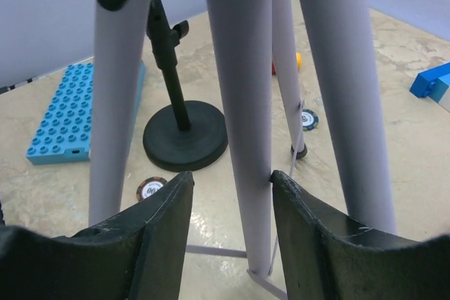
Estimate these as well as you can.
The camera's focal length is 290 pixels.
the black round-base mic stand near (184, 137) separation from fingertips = 235 millimeters.
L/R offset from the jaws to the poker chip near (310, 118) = Right: 108 millimeters.
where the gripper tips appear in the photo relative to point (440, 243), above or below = Above.
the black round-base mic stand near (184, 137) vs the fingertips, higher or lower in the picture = Higher.
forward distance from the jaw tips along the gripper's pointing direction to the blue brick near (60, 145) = 173 millimeters.
